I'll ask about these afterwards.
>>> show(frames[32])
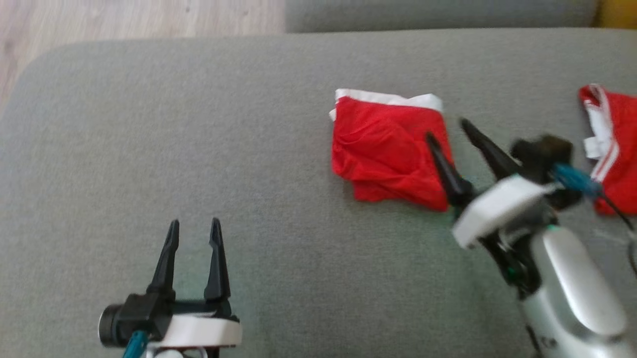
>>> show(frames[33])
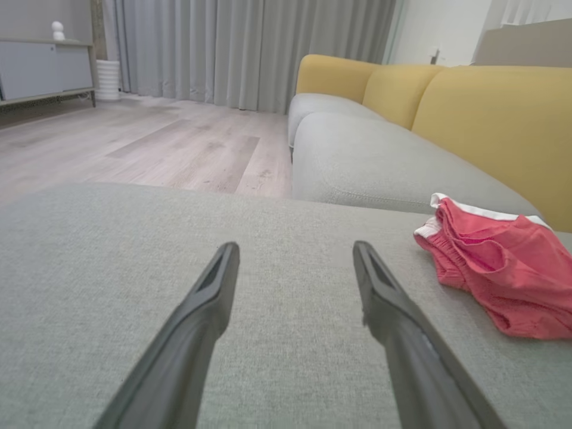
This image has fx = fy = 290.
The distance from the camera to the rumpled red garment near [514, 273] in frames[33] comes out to 0.22m.
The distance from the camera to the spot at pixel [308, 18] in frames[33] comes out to 3.24m.
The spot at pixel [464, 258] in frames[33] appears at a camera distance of 0.25m.
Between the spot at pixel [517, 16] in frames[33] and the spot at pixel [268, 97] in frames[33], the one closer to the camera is the spot at pixel [517, 16] in frames[33].
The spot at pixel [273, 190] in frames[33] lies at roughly 1.42m from the camera.
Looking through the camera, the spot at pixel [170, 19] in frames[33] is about 3.24m away.
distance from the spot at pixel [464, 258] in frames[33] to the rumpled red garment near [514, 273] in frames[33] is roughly 0.04m
